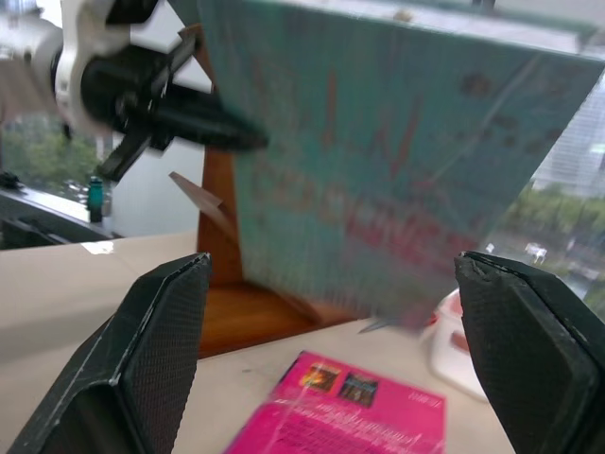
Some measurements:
Which of pixel column 408, row 391 and pixel column 337, row 426 is the camera farther from?
Options: pixel column 408, row 391 | pixel column 337, row 426
Answer: pixel column 408, row 391
Give me the range from the camera to pixel column 264, row 45.
Options: 19.4 cm | 9.0 cm | 6.2 cm | 13.2 cm
Answer: 19.4 cm
What's the z-distance of pixel column 302, row 34 from the camera?
Options: 38.6 cm | 18.2 cm | 8.6 cm
Answer: 18.2 cm
Is pixel column 288, row 166 in excess of 13 cm from the lens?
Options: Yes | No
Answer: Yes
In this picture, how far from the camera is pixel column 451, row 331?
Options: 21.0 cm | 38.5 cm | 70.8 cm | 130.0 cm
Answer: 38.5 cm
